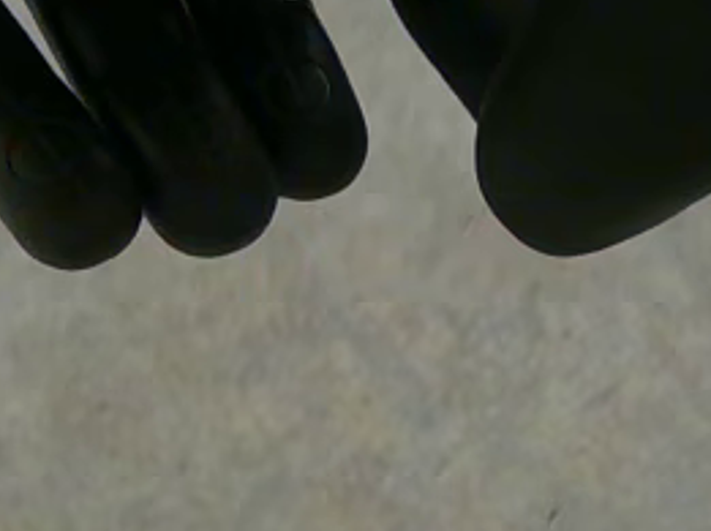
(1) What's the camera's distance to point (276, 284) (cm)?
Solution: ~55.2 centimeters
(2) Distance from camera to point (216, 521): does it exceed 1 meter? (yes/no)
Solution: no
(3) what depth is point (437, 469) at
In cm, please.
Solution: ~56.3 centimeters
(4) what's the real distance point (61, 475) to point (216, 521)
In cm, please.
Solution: ~8.3 centimeters
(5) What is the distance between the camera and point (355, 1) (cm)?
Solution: ~55.3 centimeters
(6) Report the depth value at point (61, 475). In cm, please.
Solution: ~54.1 centimeters
